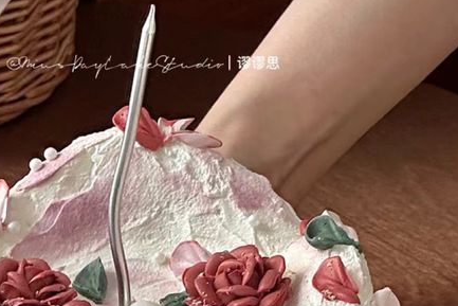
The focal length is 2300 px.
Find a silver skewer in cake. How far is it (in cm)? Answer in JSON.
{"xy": [126, 159], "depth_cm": 75.9}
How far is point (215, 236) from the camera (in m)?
0.811
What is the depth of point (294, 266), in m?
0.789
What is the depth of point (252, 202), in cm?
81.3
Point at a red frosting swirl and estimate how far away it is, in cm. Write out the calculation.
Pixel: (237, 288)
Opposite edges: (186, 290), (289, 285)
Size in the image = sqrt((289 - 186)^2 + (290 - 285)^2) = 103 px
Real size: about 3.4 cm
Distance from the camera = focal length * real size / size in the image = 2300 * 3.4 / 103 = 75.9 cm
